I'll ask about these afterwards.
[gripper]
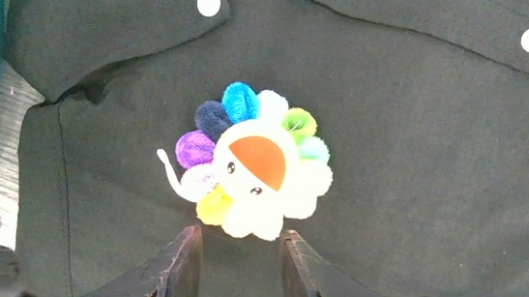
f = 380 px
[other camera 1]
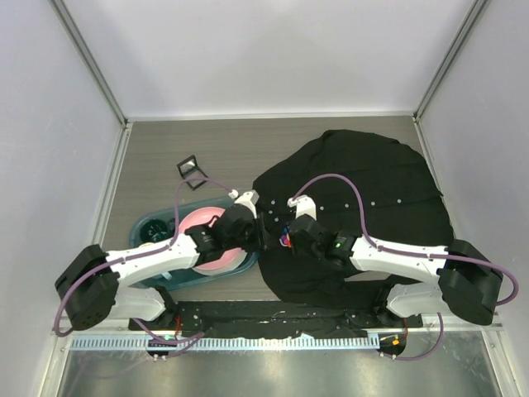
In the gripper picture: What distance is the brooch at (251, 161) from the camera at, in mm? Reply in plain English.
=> Relative to the camera, the brooch at (251, 161) sits at a depth of 172 mm.
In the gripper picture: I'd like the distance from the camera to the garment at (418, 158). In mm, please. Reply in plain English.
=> The range from the camera to the garment at (418, 158) is 185 mm.
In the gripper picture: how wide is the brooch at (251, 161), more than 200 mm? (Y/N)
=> N.
